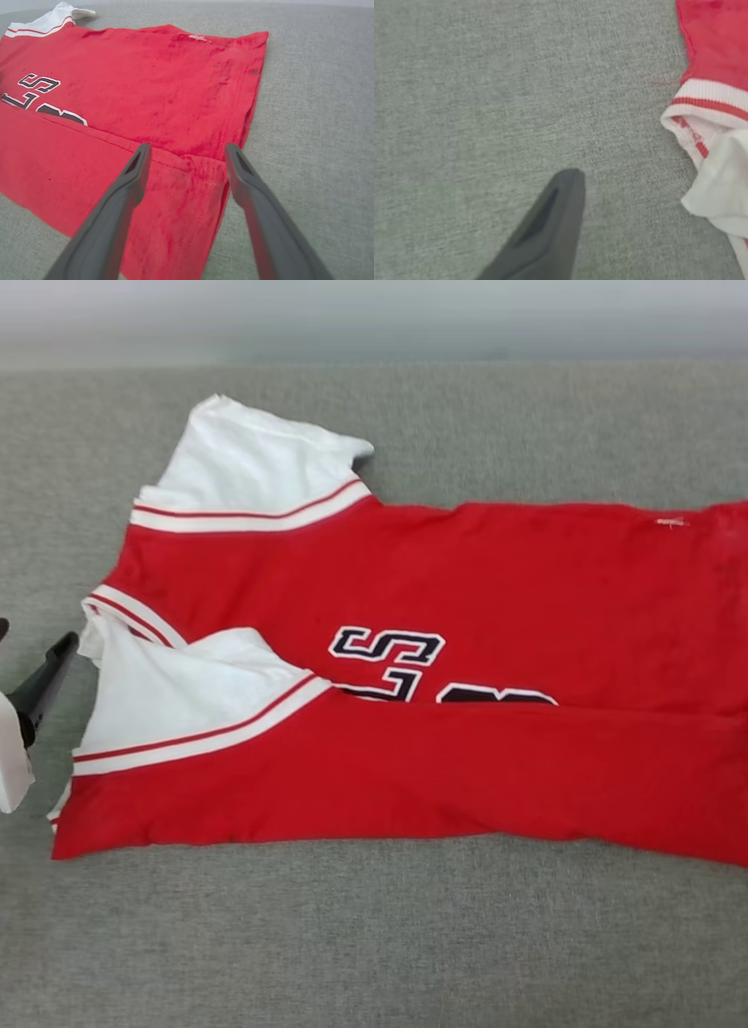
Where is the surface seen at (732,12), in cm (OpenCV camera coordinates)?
(7.2, -5.5, 18.3)

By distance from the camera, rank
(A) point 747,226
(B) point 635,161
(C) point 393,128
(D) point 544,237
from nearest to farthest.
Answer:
(D) point 544,237
(A) point 747,226
(B) point 635,161
(C) point 393,128

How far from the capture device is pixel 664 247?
0.489ft

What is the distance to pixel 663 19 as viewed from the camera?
0.197 metres

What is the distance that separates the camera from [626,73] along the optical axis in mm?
186

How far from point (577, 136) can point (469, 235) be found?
5.1cm

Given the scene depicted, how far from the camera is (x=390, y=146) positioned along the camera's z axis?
7.46 inches

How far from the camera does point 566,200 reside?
9.6 cm

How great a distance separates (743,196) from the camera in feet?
0.458

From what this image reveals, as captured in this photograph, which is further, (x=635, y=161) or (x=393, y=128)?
(x=393, y=128)

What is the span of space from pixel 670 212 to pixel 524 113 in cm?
6.9

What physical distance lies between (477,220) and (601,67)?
7.5 cm

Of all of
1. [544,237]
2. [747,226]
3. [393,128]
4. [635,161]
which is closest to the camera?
[544,237]

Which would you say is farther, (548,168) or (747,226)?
(548,168)

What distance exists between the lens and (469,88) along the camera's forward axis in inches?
7.72

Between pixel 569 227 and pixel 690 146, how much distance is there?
8.1cm

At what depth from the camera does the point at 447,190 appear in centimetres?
17.5

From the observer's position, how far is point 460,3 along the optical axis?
8.80 inches

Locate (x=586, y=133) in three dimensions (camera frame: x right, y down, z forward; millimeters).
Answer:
(10, -3, 176)

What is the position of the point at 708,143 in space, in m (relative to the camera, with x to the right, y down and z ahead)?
(0.052, 0.001, 0.155)

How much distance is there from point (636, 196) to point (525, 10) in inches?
4.05

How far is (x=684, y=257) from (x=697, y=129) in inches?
1.80

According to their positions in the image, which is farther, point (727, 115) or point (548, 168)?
point (548, 168)
